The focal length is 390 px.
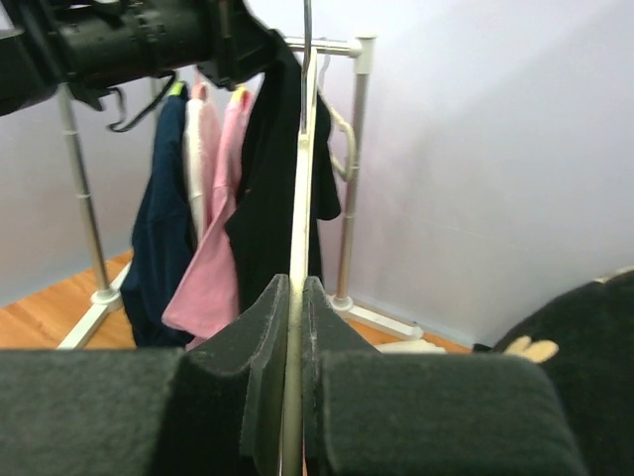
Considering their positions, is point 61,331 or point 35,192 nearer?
point 61,331

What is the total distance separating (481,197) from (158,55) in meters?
0.613

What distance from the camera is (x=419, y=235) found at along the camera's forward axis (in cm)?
81.3

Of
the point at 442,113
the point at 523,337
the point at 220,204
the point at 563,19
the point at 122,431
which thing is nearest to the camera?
the point at 122,431

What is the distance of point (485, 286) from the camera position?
2.553 feet

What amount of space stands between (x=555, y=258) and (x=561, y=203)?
10.3 centimetres

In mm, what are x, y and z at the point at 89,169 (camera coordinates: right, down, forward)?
(-542, -160, 923)

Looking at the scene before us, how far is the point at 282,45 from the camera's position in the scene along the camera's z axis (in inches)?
15.53

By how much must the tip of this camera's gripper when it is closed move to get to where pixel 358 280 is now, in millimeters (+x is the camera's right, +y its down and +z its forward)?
(113, 88, 786)

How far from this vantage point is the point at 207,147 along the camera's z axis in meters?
0.519

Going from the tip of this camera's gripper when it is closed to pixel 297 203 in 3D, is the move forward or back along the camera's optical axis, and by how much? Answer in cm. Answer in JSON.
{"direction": "forward", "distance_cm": 2.5}

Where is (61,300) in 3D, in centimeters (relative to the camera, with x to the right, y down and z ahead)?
(-54.5, 14.1, 82.4)

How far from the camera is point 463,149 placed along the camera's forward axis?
710 millimetres

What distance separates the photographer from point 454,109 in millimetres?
694

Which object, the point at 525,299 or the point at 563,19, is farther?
the point at 525,299

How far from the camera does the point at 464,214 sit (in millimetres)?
750

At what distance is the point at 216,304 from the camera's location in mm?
476

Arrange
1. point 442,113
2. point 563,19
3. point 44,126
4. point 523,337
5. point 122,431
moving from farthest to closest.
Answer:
point 44,126, point 442,113, point 563,19, point 523,337, point 122,431

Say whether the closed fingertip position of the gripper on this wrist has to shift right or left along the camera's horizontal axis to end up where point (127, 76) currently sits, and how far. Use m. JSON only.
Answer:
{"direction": "left", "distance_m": 0.141}

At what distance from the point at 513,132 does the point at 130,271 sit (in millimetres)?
665

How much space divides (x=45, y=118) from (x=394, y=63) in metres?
0.729

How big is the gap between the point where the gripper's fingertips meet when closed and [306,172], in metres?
0.064

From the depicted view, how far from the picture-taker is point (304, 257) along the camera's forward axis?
0.498ft

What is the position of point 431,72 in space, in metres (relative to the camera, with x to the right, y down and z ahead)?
(0.211, -0.293, 0.691)

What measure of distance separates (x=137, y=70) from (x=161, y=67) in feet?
0.067

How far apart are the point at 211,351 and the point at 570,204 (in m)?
0.739

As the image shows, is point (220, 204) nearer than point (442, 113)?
Yes
